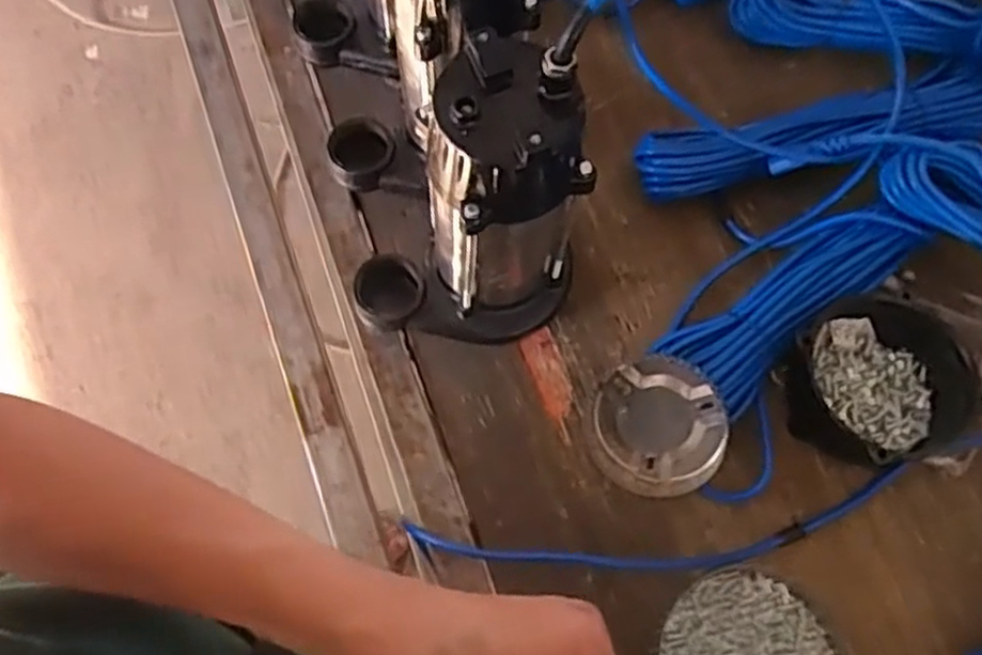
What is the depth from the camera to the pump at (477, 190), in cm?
54.2
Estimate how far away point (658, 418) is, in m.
0.61
